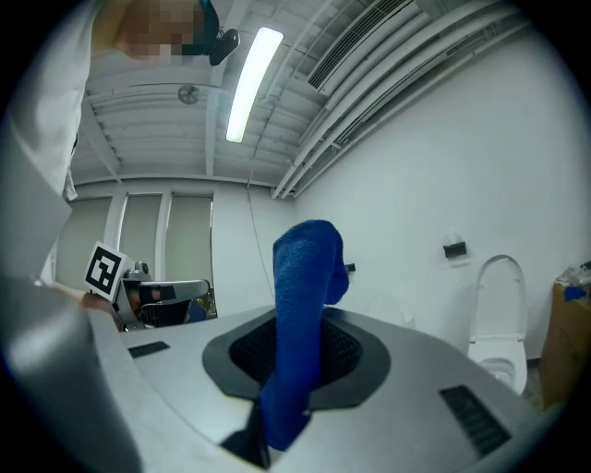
Compute the depth of the blue terry cloth at <304, 276> in camera coordinates. [feet]
about 0.3 feet

The surface at <357, 298> is how far from the camera in feet?
about 5.0 feet

Camera-to-surface at <298, 185> range in feet?
about 8.8 feet

